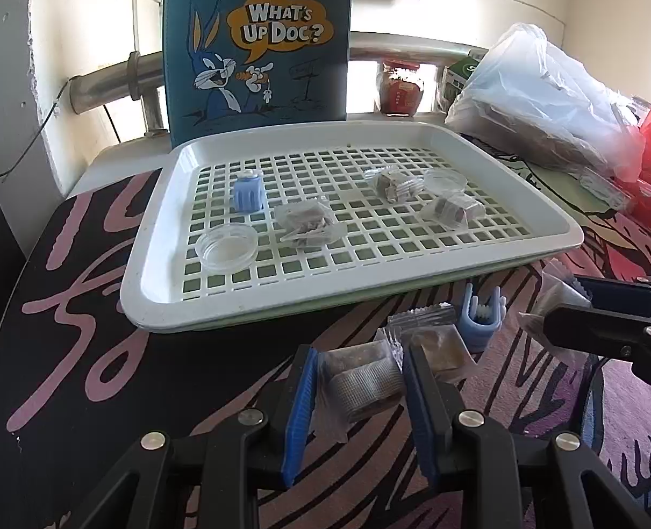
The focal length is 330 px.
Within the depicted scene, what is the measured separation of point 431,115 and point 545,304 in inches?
21.24

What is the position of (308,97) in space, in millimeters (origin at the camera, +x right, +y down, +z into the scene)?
(-29, -237, 427)

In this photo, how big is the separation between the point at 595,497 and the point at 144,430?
0.569 feet

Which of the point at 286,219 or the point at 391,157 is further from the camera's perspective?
the point at 391,157

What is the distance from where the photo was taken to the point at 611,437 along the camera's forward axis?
0.360 feet

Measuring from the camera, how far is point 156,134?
0.45 m

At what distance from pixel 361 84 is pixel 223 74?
0.920ft

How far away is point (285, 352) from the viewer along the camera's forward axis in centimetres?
16.7

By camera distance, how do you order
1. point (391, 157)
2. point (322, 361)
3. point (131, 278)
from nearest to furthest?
point (322, 361) < point (131, 278) < point (391, 157)

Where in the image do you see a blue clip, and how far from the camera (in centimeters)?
[482,321], 16.7 centimeters

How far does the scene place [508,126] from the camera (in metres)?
0.38

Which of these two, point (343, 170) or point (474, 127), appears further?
point (474, 127)

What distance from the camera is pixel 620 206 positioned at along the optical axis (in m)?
0.29

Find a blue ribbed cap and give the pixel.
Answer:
[248,193]

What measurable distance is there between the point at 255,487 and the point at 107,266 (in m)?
0.22

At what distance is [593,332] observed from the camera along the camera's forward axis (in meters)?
0.10

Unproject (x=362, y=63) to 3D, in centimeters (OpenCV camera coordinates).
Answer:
(5.9, -36.5, 51.8)

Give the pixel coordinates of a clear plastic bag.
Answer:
[533,98]

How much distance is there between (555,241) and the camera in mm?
185

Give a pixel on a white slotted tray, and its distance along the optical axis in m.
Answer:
(151, 254), 0.178 m

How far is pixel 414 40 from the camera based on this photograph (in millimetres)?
505
